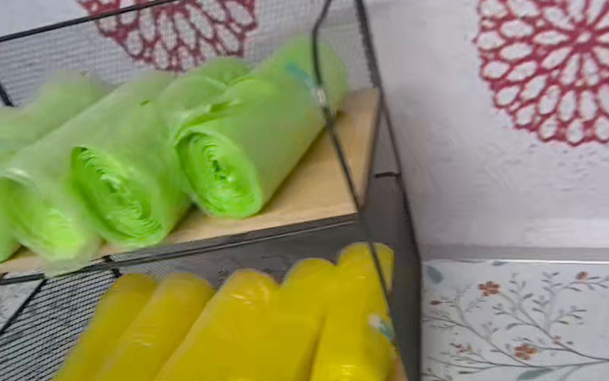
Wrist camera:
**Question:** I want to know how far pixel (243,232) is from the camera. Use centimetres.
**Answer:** It's 29.7 centimetres away.

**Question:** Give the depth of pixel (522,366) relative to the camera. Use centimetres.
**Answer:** About 34.7 centimetres.

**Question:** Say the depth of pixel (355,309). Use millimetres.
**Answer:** Depth: 366 millimetres.

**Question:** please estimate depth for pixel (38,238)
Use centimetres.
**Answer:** Estimated at 32.1 centimetres.

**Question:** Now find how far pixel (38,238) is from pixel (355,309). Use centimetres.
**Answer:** They're about 19.1 centimetres apart.

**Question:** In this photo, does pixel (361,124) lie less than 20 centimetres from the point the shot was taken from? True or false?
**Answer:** False.

